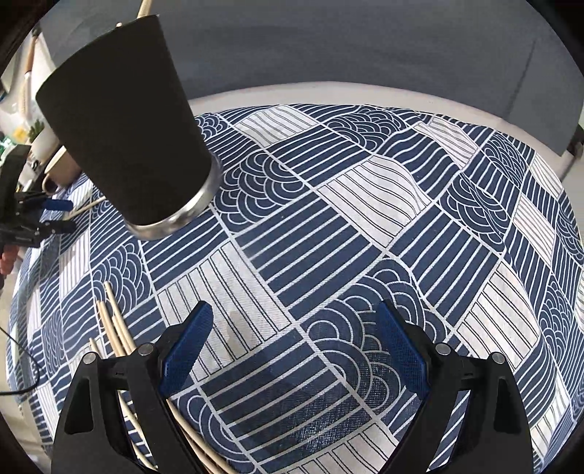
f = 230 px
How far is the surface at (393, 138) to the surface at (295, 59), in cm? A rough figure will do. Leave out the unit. 19
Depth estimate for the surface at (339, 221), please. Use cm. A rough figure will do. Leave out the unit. 16
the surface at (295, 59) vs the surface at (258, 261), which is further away surface at (295, 59)
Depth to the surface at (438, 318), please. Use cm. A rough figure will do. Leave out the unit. 11
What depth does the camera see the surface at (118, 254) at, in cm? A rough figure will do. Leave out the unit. 17
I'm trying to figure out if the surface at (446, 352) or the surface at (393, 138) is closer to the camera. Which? surface at (446, 352)
